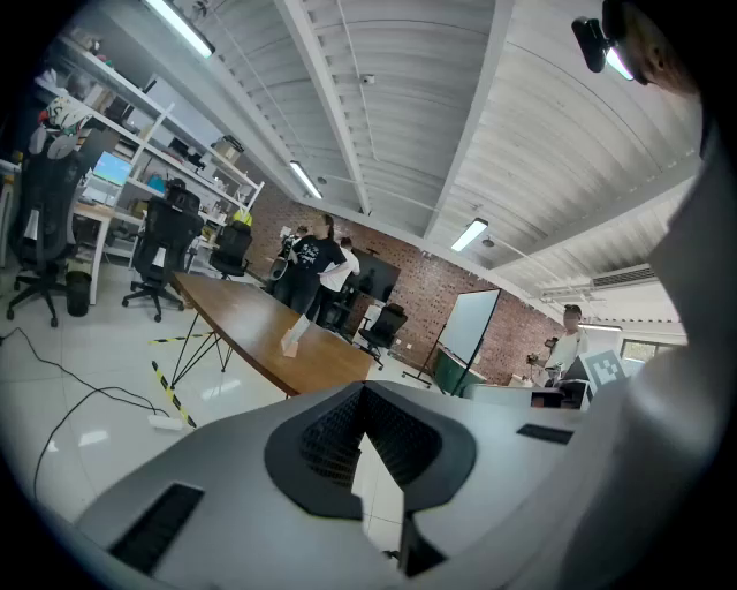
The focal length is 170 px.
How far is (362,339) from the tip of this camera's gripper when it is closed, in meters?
3.323

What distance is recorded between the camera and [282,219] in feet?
14.635

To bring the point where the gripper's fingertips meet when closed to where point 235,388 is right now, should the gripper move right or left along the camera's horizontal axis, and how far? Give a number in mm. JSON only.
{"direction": "left", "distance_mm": 980}

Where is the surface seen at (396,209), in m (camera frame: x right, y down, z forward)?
(0.704, -1.811, 3.593)

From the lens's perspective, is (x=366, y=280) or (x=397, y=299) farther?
(x=397, y=299)

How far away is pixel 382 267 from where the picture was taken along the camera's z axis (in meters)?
3.248

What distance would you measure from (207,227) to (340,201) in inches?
123.13

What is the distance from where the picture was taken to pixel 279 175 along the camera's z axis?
10.989 ft

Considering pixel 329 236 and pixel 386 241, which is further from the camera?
pixel 386 241

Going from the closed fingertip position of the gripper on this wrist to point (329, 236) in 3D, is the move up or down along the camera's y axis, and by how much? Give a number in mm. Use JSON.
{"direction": "up", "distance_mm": 633}

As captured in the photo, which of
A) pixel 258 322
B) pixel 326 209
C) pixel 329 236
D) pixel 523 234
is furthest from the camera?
pixel 326 209

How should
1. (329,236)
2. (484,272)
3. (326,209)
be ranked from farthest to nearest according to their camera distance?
(326,209)
(484,272)
(329,236)

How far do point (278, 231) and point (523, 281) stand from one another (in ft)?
21.262

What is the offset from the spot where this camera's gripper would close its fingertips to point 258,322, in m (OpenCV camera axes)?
(-0.480, 0.084, 0.589)

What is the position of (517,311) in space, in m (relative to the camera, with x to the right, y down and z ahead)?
(3.740, 0.504, 3.442)

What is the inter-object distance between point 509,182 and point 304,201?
15.226ft

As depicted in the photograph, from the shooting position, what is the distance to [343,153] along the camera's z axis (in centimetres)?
220.1

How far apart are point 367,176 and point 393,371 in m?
3.622

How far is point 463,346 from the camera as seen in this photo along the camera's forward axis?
1.895 meters

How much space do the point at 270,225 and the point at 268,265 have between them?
122.6cm

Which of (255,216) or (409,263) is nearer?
(409,263)

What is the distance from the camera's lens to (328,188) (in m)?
3.946

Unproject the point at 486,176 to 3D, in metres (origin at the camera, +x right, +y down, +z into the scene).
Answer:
(1.505, -1.416, 1.661)

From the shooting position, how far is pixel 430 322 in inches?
146.60

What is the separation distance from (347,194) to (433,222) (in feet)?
7.232

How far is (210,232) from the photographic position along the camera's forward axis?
7.389 feet

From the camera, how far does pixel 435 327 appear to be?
145.51 inches
